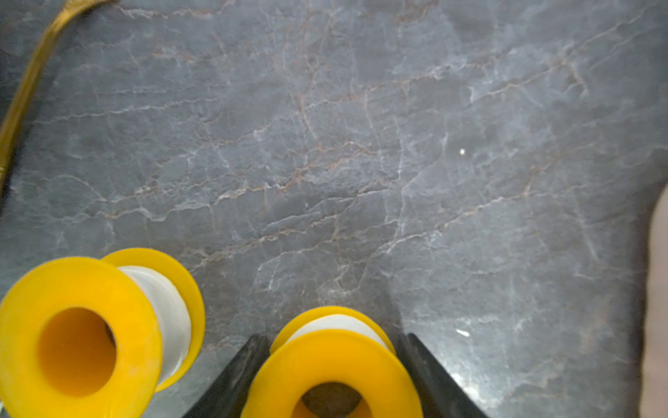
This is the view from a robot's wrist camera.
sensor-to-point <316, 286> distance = 10.0 centimetres
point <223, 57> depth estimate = 10.1 centimetres
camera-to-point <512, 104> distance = 10.1 centimetres
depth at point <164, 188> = 10.1 centimetres
